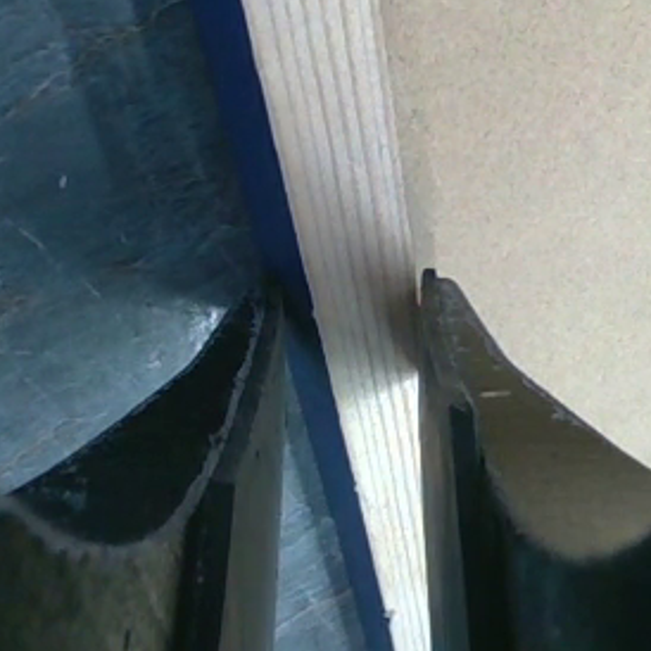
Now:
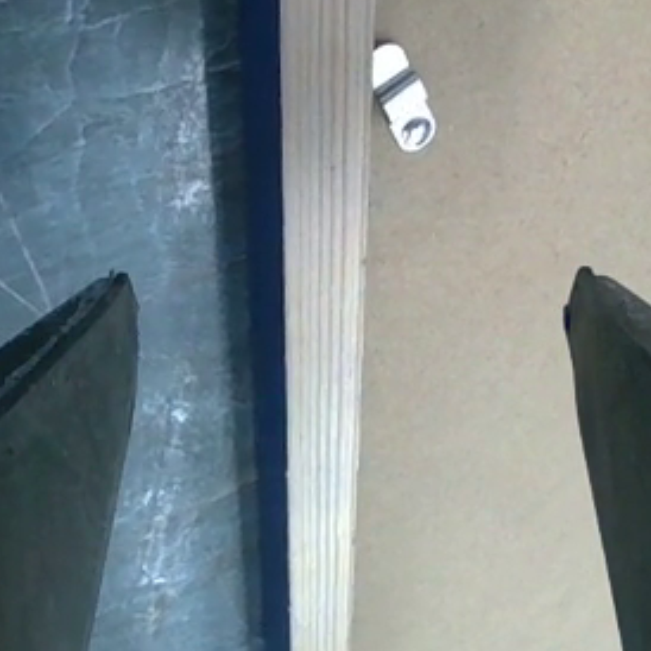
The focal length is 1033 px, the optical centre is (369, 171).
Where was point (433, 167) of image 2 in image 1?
out of view
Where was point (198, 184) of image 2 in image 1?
out of view
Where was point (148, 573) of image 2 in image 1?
hidden
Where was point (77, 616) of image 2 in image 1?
on the gripper
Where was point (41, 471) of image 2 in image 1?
on the gripper
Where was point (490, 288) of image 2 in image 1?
out of view
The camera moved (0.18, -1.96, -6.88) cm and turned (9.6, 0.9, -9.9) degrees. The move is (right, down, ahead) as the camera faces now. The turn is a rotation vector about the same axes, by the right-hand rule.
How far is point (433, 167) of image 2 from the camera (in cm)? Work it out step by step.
Match in image 1: out of view, so can't triangulate
Depth: about 18.5 cm
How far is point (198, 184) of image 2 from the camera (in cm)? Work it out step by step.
Match in image 1: out of view, so can't triangulate
Depth: about 17.6 cm
